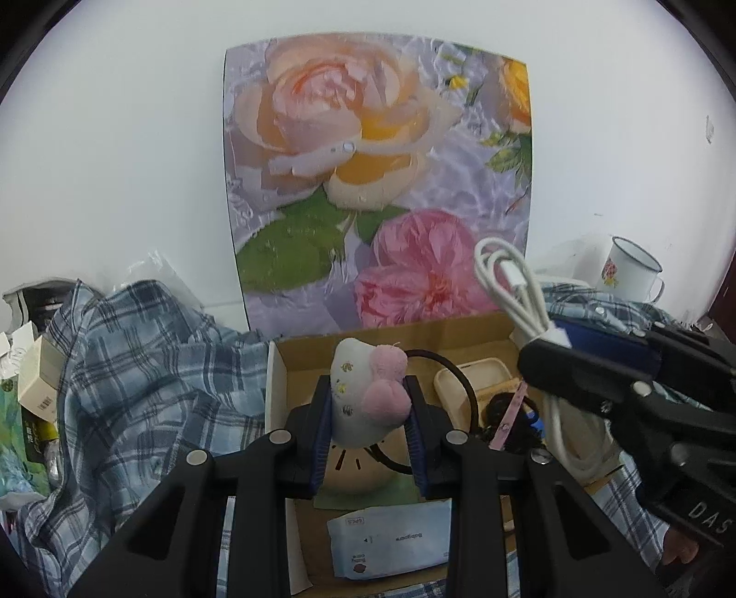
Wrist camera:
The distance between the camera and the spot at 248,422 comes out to 19.7 centimeters.
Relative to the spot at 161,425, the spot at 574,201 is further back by 14.7 centimeters.
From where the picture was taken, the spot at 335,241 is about 24.0 centimeters away.
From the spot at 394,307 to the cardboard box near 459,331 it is 6.8 centimeters.
